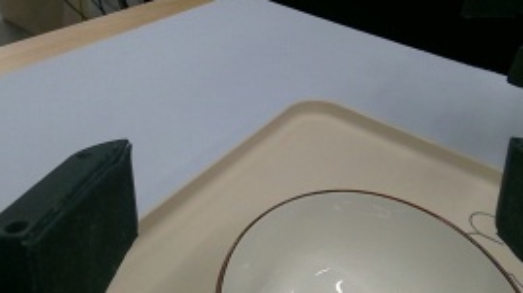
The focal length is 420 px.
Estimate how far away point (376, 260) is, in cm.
19.9
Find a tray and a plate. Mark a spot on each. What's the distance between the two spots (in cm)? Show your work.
Tray: pixel (323, 148), depth ~ 32.7 cm
Plate: pixel (360, 284), depth ~ 20.2 cm
Offset in the image plane ~ 6.1 cm
Depth offset = 32.7 - 20.2 = 12.5 cm
Distance = sqrt(offset in the image plane**2 + depth offset**2) = sqrt(6.1**2 + 12.5**2) = 13.9 cm
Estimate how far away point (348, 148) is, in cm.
33.0
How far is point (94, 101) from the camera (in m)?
0.350
